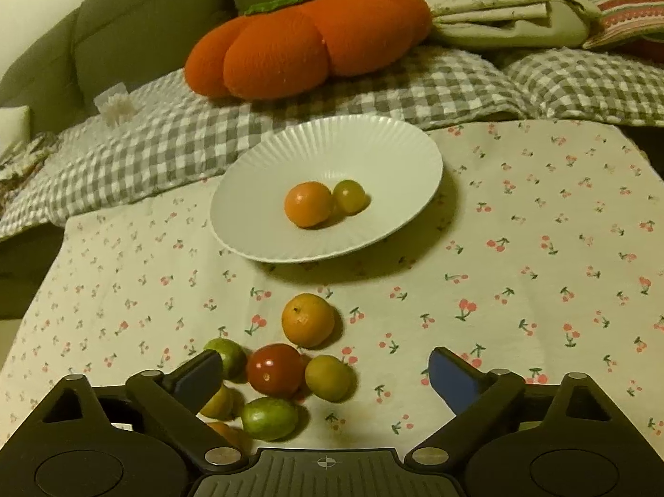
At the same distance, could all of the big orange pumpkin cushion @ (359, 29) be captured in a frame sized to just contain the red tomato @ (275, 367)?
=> no
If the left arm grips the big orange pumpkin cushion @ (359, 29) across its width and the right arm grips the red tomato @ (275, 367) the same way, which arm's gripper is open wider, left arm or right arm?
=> left arm
